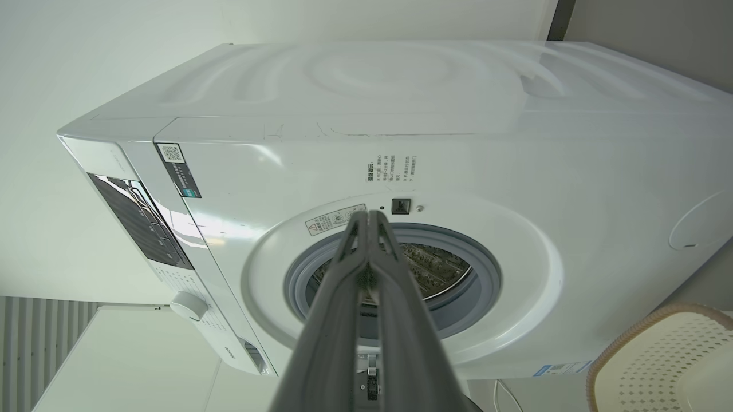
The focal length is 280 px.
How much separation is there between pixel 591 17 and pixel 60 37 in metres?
1.37

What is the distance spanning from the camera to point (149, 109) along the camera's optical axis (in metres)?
0.32

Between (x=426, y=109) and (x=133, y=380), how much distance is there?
1.64 metres

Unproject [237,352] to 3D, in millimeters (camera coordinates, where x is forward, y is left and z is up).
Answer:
(574, 261, -307)

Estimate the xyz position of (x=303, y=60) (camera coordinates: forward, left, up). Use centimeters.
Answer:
(51.0, 11.0, 25.9)

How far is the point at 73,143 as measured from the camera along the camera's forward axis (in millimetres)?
281

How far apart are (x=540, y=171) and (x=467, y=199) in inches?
3.09

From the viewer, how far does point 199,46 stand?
74.3cm

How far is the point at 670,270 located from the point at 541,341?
0.24m

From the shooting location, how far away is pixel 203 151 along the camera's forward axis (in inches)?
10.70

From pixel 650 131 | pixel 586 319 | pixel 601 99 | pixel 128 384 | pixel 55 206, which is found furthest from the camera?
pixel 128 384

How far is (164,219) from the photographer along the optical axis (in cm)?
33.6

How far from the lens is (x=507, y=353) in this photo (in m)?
0.55

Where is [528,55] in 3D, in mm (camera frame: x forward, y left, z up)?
(545, -323, 290)

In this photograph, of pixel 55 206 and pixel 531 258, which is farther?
pixel 55 206

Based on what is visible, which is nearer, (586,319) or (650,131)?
(650,131)

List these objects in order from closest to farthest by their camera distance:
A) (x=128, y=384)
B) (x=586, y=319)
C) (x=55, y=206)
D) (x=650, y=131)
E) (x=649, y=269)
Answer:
(x=650, y=131) < (x=649, y=269) < (x=586, y=319) < (x=55, y=206) < (x=128, y=384)

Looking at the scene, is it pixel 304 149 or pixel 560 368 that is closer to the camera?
pixel 304 149

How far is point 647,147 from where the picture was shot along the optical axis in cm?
26.6

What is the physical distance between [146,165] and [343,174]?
0.662 feet

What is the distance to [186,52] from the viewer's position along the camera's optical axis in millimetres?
749

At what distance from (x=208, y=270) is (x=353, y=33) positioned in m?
0.67

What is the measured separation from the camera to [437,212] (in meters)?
0.34
